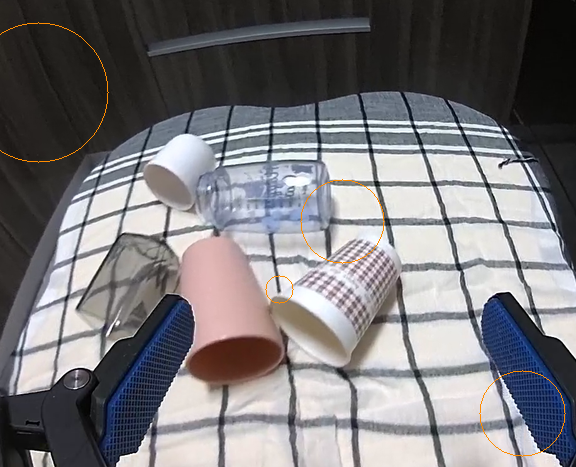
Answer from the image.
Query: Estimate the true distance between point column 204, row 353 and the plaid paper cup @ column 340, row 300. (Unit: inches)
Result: 4.5 inches
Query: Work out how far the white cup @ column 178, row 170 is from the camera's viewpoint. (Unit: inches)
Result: 15.3 inches
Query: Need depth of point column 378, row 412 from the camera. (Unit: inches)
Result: 10.6 inches
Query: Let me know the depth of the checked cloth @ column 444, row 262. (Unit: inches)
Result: 13.4 inches
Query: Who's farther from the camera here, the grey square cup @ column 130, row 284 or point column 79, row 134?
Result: Point column 79, row 134
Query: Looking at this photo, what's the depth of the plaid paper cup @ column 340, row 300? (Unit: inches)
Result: 10.5 inches
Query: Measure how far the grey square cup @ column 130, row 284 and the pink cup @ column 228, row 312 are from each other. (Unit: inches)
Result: 4.4 inches
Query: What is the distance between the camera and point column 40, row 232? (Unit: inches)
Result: 40.6 inches
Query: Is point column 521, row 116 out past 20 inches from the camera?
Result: Yes
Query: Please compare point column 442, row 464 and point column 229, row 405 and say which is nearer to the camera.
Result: Point column 442, row 464
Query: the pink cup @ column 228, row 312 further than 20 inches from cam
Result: No
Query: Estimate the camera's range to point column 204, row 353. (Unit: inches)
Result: 11.3 inches
